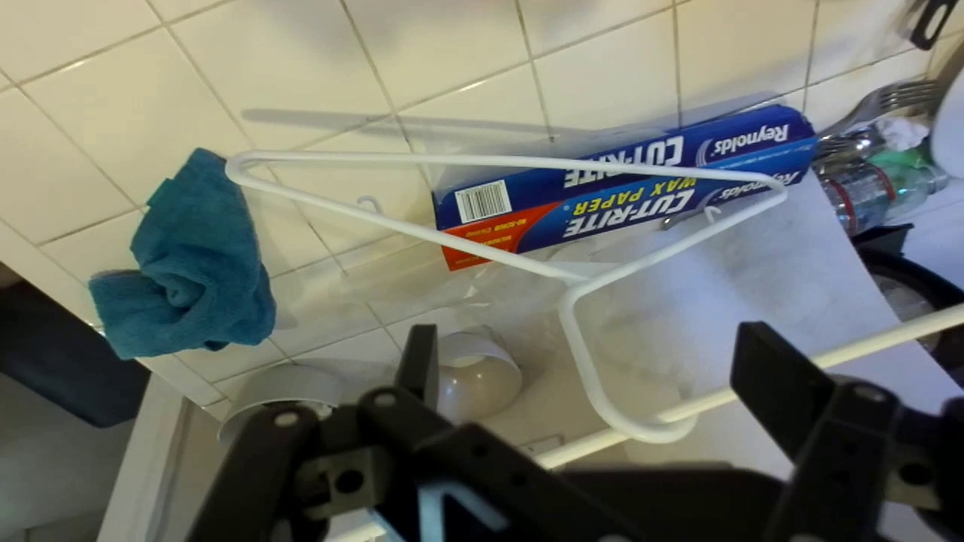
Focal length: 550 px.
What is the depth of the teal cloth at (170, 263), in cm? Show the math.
Physical span ≈ 15.5 cm
Endpoints: (88, 287), (257, 238)
Apparent span = √((257 − 88)² + (287 − 238)²) = 176 px
Distance = focal length × physical span ÷ apparent span = 550 × 15.5 ÷ 176 = 48.4 cm
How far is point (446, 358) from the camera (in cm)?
58.3
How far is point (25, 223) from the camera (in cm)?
45.0
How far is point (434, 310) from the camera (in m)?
0.591
